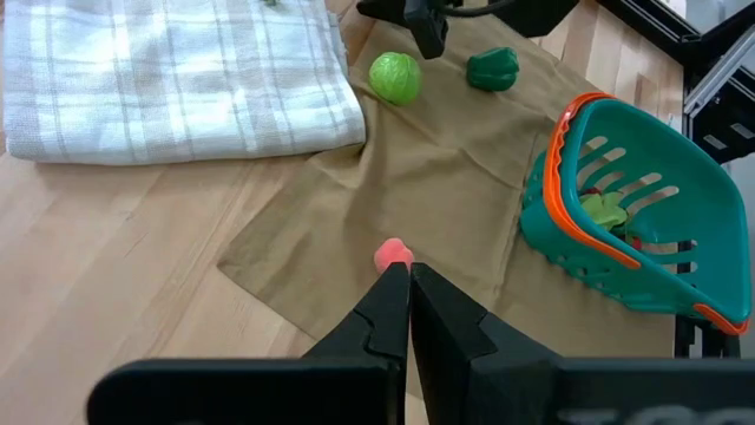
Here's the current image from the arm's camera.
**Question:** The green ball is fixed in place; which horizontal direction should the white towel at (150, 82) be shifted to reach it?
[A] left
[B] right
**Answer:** B

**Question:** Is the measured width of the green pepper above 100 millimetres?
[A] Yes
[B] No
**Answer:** B

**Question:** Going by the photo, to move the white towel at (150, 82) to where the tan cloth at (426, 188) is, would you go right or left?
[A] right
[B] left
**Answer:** A

